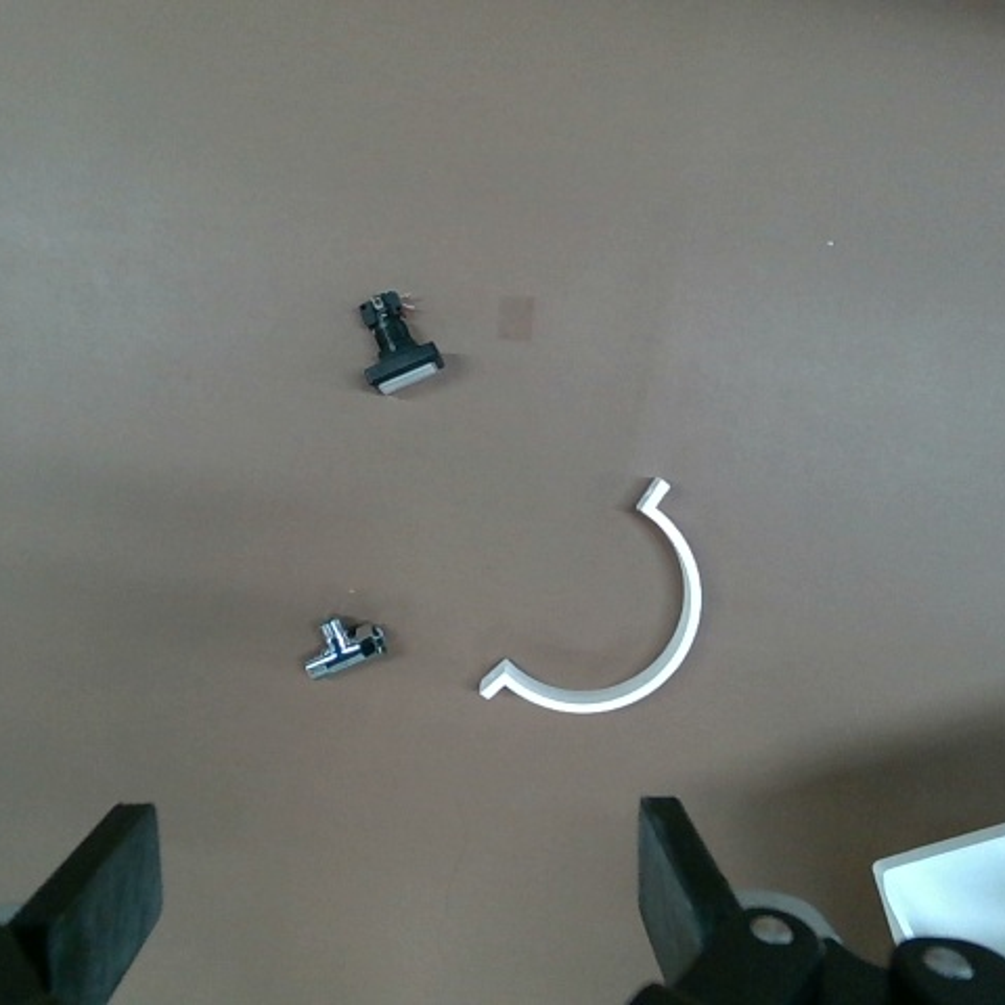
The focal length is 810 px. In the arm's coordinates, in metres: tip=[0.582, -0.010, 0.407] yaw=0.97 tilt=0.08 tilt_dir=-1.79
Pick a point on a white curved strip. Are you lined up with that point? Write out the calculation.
White curved strip: pixel (505, 675)
Going straight down, the gripper lands at: (483, 531)
Error right in the picture ≈ 0.015 m
Error up in the picture ≈ -0.099 m
Picture right, in the arm's axes = (cos(yaw), sin(yaw)) = (cos(0.97), sin(0.97)) = (0.565, 0.825)
Picture up, in the arm's axes = (-sin(yaw), cos(yaw)) = (-0.825, 0.565)
Move = error right × picture right + error up × picture up = 0.015 × (0.565, 0.825) + (-0.099) × (-0.825, 0.565) = (0.090, -0.044) m
Goal = tip + move = (0.582, -0.010) + (0.090, -0.044) = (0.672, -0.054) m
Distance to move = √(0.090² + (-0.044)²) = 0.100 m
Lined up (within 0.02 m)? 0.100 ≥ 0.02, so no
